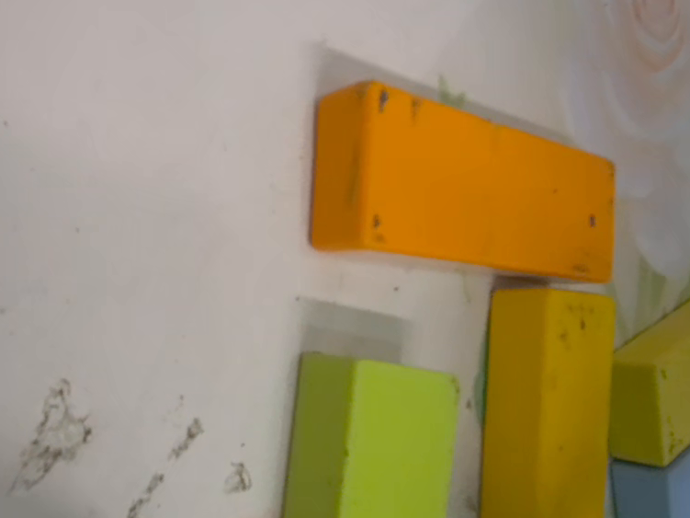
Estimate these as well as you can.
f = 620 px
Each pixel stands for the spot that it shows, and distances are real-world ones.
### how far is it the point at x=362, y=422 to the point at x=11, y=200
Around 0.069 meters.

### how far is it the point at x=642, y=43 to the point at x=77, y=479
Around 0.204 meters.

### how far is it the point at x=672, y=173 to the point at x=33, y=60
Around 0.208 meters.

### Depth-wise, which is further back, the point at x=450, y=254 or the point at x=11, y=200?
The point at x=450, y=254 is the more distant one.

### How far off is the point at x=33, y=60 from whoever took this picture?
About 0.086 meters from the camera.

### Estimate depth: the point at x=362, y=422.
Roughly 0.112 meters.

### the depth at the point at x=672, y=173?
Roughly 0.236 meters.

